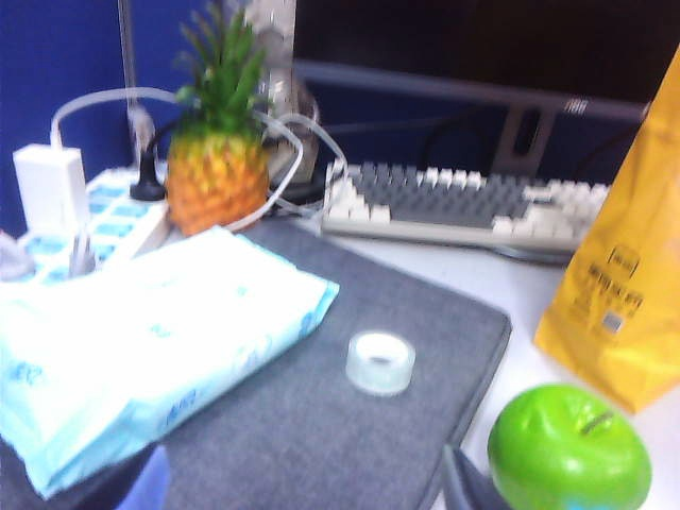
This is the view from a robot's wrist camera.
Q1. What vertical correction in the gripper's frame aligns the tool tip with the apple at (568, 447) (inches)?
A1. It's 4.8 in down.

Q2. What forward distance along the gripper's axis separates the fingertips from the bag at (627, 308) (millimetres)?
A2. Still 212 mm.

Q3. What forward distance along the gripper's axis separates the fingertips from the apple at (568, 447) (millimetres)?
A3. Still 101 mm.

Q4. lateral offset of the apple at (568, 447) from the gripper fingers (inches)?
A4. Looks like 4.6 in to the right.

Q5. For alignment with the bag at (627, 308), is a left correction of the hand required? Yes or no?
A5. No

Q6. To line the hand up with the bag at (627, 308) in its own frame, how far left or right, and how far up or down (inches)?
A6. The gripper should go 7.8 in to the right and 4.5 in down.

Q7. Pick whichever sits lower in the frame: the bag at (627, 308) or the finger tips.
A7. In the frame, the finger tips appear lower than the bag at (627, 308).

